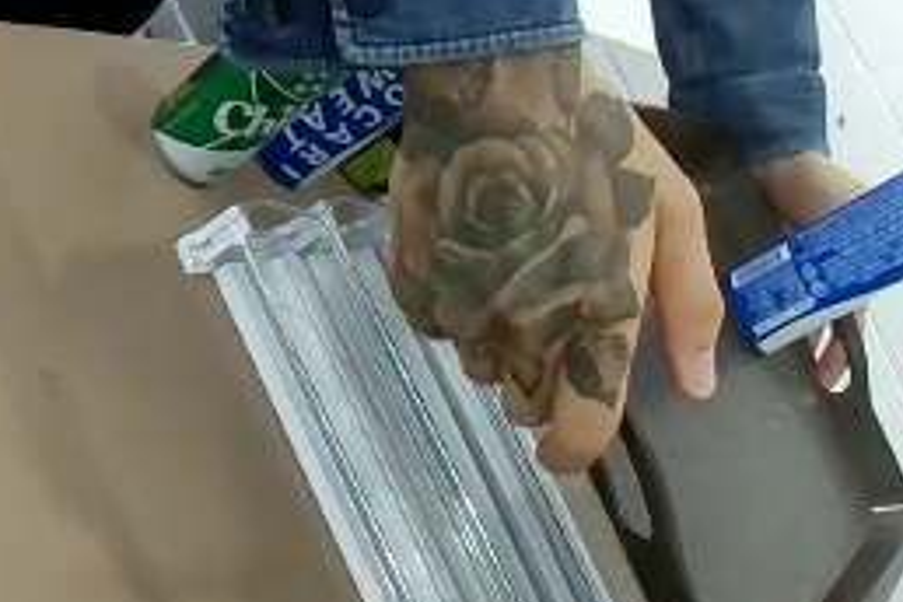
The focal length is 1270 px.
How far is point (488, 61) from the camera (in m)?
0.385
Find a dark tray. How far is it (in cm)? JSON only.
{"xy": [761, 505], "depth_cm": 57.8}
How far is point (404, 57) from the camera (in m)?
0.390
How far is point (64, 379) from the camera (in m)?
0.522
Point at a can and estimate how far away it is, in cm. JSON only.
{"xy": [225, 113], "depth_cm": 60.6}
